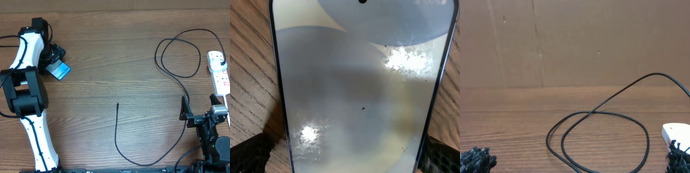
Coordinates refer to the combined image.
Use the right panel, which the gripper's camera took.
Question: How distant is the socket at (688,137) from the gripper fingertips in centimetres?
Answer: Around 27.0 cm.

